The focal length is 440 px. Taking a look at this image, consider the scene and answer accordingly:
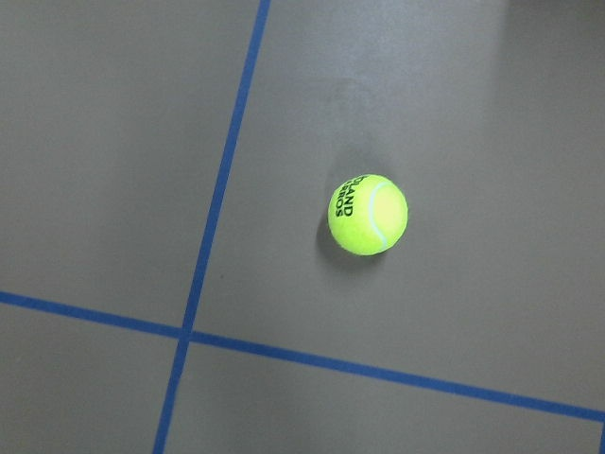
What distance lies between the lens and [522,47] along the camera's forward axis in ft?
1.37

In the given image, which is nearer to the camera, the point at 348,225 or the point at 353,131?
the point at 348,225

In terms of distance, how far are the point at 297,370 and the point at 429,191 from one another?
205mm

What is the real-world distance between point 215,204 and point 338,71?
17.2 centimetres

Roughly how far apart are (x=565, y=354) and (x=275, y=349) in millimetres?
268

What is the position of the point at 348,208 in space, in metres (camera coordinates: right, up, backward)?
(0.036, 0.013, -0.347)

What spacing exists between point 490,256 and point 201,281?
0.879ft

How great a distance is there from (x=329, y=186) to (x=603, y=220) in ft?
0.86

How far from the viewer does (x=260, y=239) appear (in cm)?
40.3

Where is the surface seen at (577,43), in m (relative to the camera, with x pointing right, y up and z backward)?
(0.266, 0.176, -0.420)

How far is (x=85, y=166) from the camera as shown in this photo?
402mm

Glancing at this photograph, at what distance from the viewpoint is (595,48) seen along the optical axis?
1.379 ft

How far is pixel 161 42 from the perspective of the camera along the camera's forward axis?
0.41 m

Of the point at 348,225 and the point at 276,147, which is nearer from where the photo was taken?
the point at 348,225

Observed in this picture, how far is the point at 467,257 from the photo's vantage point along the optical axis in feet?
1.33

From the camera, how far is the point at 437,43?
1.369 ft

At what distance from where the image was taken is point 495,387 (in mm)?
399

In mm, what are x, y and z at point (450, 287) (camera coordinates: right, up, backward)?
(137, -57, -404)

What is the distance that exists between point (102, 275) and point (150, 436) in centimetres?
15.1

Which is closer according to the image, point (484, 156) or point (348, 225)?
point (348, 225)

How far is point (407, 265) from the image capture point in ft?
1.33
